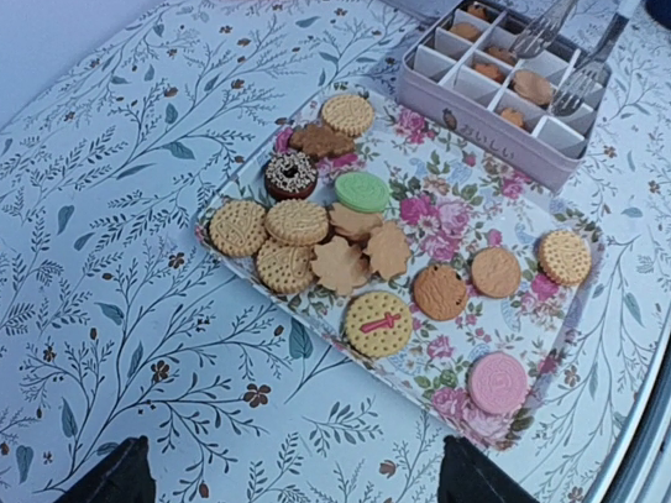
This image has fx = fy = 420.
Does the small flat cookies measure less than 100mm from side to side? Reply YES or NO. YES
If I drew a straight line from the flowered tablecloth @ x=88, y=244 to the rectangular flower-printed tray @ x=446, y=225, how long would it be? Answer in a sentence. The actual distance between the flowered tablecloth and the rectangular flower-printed tray is close to 308mm.
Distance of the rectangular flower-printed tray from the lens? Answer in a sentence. The camera sees the rectangular flower-printed tray at a depth of 322mm.
